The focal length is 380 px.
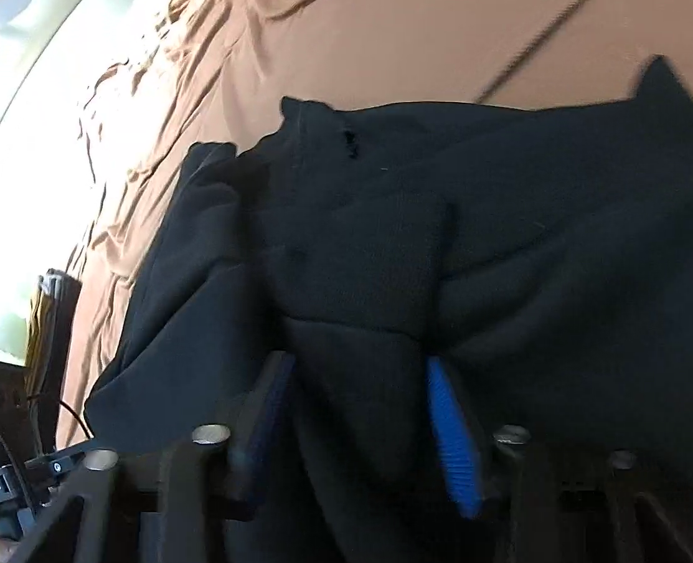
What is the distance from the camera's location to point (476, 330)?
0.493 ft

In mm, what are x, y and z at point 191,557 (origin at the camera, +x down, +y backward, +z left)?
(44, -47, 25)

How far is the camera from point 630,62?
138mm

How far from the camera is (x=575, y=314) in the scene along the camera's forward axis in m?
0.130

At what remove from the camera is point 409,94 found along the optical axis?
0.231m

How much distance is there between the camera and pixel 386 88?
247mm

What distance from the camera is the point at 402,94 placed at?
235mm

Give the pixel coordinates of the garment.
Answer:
[490,243]

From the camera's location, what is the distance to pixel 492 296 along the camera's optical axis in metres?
0.148

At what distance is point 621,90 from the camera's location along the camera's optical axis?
139mm
